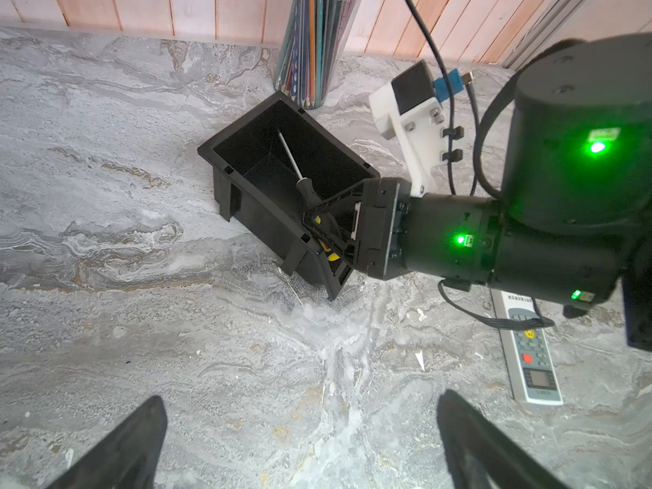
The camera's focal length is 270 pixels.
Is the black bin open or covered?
The black bin is open at the top.
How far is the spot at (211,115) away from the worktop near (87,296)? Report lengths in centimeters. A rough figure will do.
~25 centimeters
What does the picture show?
A black robot arm reaches into a black bin holding a screwdriver on a grey marbled surface, with a remote control and a holder of pencils nearby.
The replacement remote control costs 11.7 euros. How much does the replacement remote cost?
11.7 euros
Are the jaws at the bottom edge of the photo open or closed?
They are open, with a wide gap between them.
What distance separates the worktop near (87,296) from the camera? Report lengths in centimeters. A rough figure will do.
It's roughly 23 centimeters from the lens.
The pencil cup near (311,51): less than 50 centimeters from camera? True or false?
true
